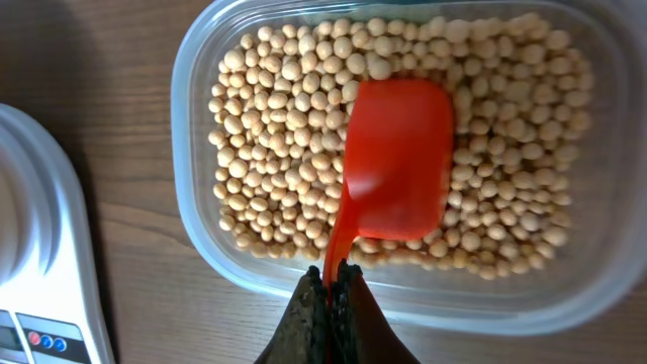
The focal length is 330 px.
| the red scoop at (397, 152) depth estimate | 108 millimeters. |
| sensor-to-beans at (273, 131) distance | 132 millimeters. |
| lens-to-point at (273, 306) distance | 218 millimeters. |
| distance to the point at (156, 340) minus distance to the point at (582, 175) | 139 millimeters. |
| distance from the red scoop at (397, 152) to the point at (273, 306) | 155 millimeters. |
